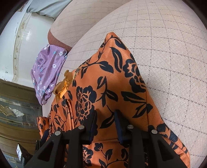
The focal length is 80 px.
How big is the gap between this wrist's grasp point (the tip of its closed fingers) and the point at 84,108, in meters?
0.04

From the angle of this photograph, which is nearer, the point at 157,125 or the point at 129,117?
the point at 157,125

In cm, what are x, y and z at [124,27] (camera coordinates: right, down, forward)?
(5.0, -16.5, 15.2)

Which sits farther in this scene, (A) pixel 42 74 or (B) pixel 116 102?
(A) pixel 42 74

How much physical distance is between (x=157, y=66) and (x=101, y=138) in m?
0.15

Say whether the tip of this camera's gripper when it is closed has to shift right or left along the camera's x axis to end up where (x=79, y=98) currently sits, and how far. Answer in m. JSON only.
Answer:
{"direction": "left", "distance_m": 0.055}

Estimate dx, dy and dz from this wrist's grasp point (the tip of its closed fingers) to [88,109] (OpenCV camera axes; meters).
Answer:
(-0.030, -0.003, 0.008)

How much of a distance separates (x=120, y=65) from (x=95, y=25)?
1.057 ft

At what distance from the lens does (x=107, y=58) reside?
122mm

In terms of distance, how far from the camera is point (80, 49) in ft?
0.88

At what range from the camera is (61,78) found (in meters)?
0.32

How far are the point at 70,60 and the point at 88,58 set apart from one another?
14.7 cm

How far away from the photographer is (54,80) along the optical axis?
38.7 centimetres

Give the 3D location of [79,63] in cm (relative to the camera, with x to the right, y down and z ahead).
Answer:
(-8.2, -8.6, 23.7)

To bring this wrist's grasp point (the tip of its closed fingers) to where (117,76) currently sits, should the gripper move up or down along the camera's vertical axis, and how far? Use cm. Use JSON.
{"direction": "up", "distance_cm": 5.8}

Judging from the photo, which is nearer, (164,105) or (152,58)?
(164,105)

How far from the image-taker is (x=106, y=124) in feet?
0.38

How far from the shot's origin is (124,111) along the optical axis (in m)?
0.10

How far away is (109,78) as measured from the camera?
12.2 cm

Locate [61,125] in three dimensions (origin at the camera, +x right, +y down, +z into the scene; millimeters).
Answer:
(-125, 103, 191)

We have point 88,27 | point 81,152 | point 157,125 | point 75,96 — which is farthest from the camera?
point 88,27

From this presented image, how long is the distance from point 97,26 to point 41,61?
1.334 ft

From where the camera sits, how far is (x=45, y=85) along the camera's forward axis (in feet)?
1.19

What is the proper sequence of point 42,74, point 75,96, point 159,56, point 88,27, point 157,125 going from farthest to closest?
point 42,74 > point 88,27 > point 75,96 > point 159,56 > point 157,125

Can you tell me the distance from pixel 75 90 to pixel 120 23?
0.23m

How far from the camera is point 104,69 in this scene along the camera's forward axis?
0.416 feet

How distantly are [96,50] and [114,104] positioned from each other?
15.9cm
